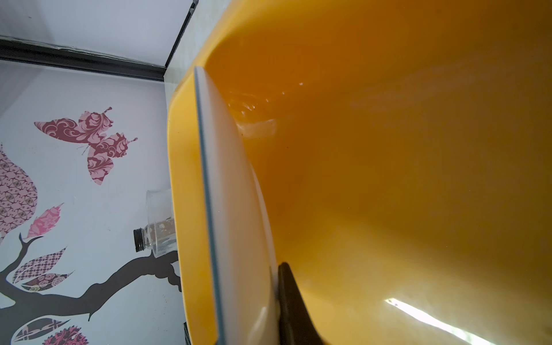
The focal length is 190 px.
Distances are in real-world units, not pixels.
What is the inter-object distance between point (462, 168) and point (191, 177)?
0.214 m

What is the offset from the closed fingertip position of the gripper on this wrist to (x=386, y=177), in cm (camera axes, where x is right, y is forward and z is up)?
(6.3, 0.7, 4.4)

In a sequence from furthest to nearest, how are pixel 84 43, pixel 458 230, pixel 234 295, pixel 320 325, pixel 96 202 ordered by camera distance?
pixel 96 202, pixel 84 43, pixel 320 325, pixel 458 230, pixel 234 295

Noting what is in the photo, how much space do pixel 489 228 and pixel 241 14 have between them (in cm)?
11.8

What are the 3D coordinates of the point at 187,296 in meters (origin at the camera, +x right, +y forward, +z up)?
(-0.090, 0.214, -0.137)

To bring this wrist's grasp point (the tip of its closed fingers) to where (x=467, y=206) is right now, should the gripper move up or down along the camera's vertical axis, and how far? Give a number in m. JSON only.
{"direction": "up", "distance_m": 0.034}

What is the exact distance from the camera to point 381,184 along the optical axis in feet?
0.341

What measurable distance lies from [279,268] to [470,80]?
0.103m

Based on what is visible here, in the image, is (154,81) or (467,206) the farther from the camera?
(154,81)

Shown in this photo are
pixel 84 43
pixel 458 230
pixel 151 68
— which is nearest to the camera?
pixel 458 230

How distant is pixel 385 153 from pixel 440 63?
0.041 metres

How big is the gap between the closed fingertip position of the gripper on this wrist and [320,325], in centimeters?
9.1

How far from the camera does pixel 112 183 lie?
51.5 cm

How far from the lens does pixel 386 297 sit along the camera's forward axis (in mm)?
108

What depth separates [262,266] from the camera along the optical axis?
7.6 centimetres

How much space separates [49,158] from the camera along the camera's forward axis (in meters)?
0.446

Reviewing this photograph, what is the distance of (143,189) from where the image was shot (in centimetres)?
55.6

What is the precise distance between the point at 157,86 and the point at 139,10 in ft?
0.779

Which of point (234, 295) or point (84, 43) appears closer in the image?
point (234, 295)

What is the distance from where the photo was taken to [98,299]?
49.6cm

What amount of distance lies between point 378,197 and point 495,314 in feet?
0.182

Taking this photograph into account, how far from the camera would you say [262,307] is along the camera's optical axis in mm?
67

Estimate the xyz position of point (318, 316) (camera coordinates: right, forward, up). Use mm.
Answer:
(38, 147, -109)

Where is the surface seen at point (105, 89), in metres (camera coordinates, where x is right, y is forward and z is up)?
(-0.428, 0.506, 0.182)

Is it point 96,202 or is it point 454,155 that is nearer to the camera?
point 454,155

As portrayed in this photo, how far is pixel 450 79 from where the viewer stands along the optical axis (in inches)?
2.94

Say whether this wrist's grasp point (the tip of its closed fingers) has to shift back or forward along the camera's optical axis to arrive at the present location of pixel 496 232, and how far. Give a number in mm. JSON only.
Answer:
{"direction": "back", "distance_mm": 22}
